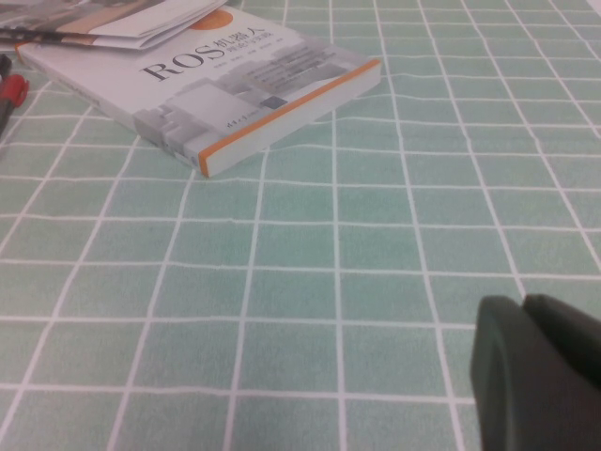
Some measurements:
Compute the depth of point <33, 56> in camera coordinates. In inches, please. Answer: 18.7
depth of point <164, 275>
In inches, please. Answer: 11.8
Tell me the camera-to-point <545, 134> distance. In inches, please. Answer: 16.0
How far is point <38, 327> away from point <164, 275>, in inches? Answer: 2.5
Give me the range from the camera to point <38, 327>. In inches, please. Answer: 10.7
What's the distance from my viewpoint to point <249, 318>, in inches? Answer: 10.9
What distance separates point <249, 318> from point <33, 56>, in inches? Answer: 13.2
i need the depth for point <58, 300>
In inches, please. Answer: 11.3
